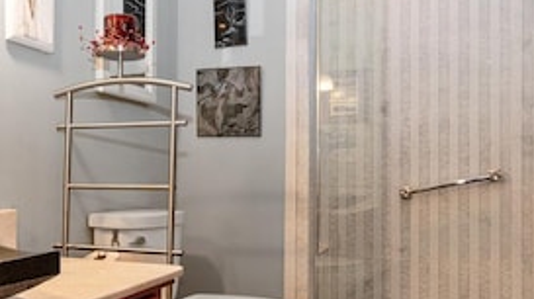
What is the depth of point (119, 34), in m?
1.973
